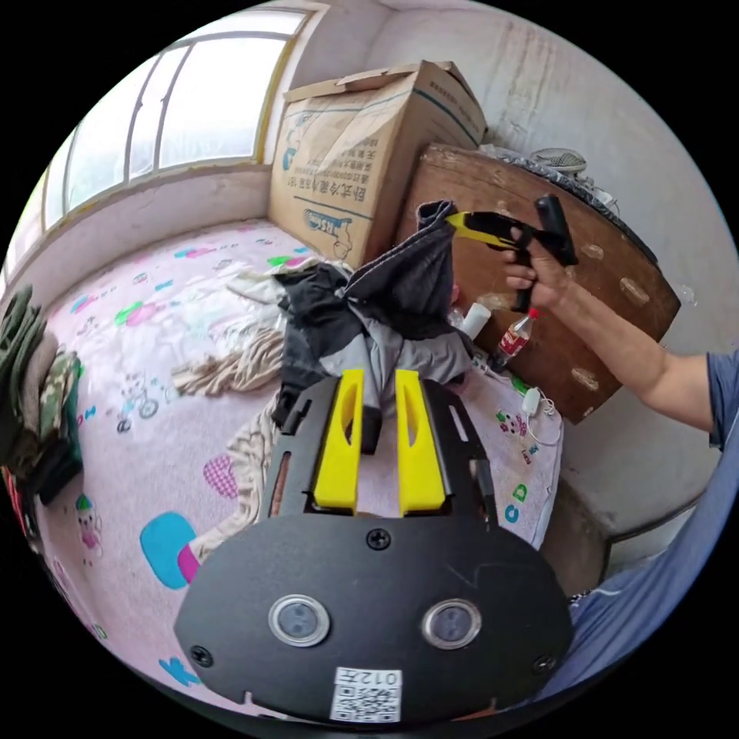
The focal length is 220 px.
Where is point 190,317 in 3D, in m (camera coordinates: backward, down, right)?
(-0.538, -0.185, -0.598)

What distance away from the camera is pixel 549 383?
0.687 metres

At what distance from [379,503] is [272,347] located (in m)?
0.435

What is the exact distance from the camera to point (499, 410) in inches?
23.94

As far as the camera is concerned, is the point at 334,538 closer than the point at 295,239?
Yes

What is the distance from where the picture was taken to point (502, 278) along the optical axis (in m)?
0.632

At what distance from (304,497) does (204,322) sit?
726 millimetres

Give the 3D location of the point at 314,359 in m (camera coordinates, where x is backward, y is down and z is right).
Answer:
(-0.506, -0.036, -0.145)

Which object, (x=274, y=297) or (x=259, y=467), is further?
(x=274, y=297)

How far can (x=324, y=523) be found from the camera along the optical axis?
1.96 inches

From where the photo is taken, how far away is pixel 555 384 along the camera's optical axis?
2.198ft

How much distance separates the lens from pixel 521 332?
61.5 centimetres

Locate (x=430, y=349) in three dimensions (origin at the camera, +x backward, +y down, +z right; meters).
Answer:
(-0.549, -0.067, 0.144)

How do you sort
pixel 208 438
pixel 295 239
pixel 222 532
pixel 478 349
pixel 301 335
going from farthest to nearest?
pixel 295 239 > pixel 478 349 > pixel 301 335 > pixel 208 438 > pixel 222 532

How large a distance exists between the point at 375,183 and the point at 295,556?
38.67 inches

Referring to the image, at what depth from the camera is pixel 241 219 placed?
1.196m

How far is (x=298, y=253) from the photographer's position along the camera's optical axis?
98.1cm

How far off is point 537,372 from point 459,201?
2.294ft

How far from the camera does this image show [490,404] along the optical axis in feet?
2.019

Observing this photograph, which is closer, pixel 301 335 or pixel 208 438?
pixel 208 438

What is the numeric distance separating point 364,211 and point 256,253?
58.3 centimetres

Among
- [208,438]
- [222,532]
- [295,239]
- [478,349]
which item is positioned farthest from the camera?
[295,239]

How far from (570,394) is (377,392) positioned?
0.775 metres
